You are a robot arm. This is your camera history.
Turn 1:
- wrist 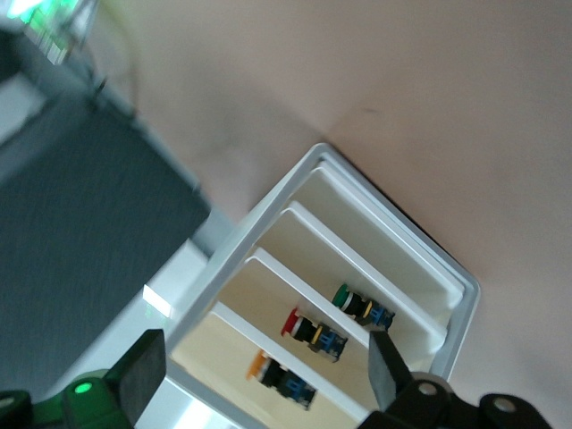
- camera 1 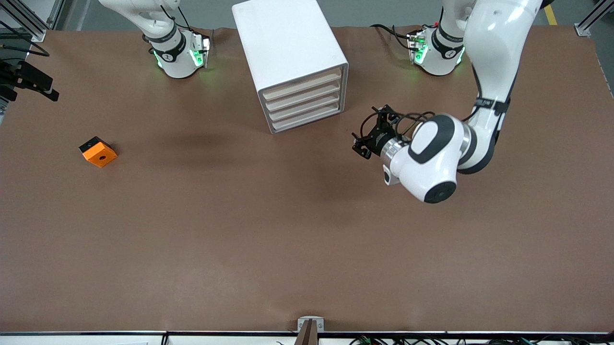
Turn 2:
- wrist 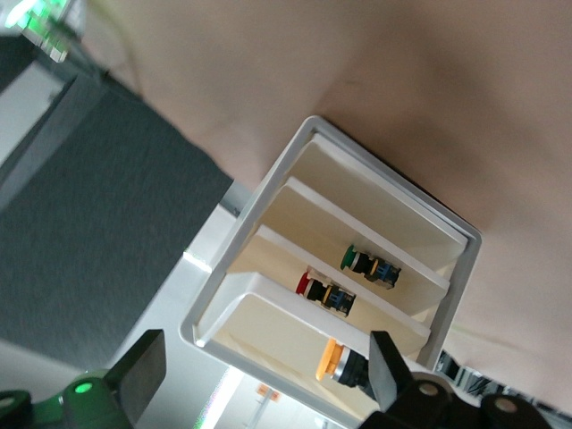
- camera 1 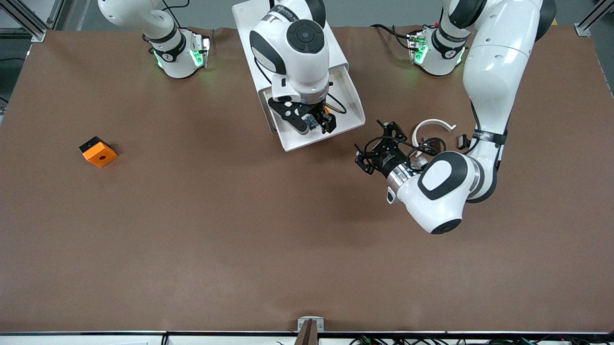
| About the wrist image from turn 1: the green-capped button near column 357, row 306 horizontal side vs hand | Right |
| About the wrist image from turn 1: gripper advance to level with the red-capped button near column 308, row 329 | 259 mm |
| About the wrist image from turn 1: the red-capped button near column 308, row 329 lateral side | Right |
